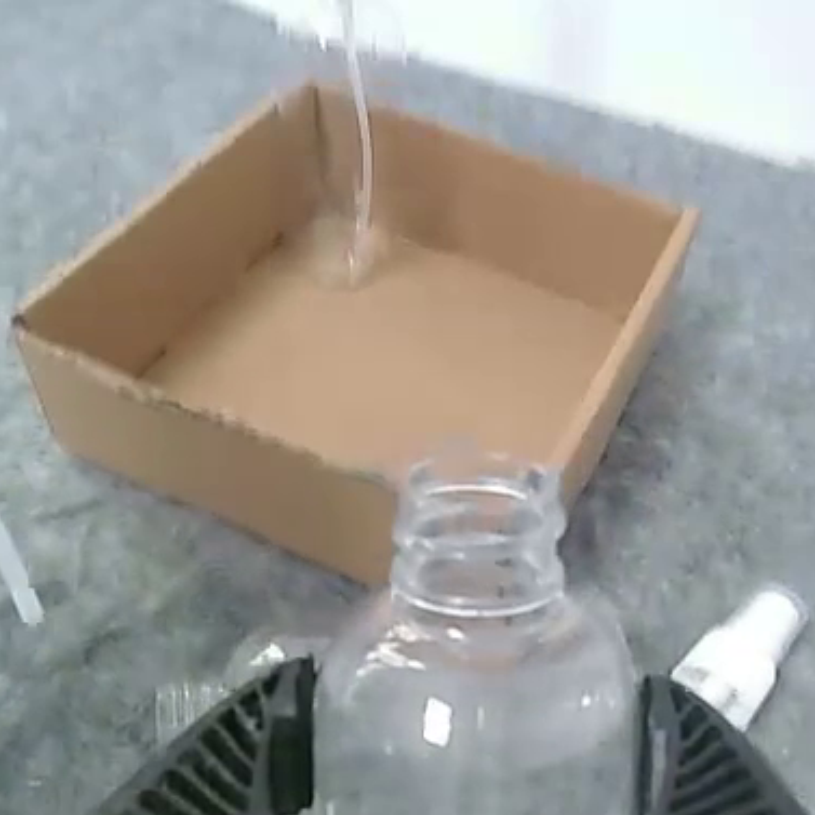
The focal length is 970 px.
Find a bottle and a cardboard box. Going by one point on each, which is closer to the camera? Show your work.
Bottle: at (474, 714), depth ≈ 11.9 cm
Cardboard box: at (199, 366), depth ≈ 34.2 cm
Comparison: 11.9 < 34.2
Answer: bottle
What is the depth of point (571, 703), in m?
0.123
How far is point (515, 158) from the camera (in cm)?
34.2
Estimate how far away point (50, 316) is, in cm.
28.5
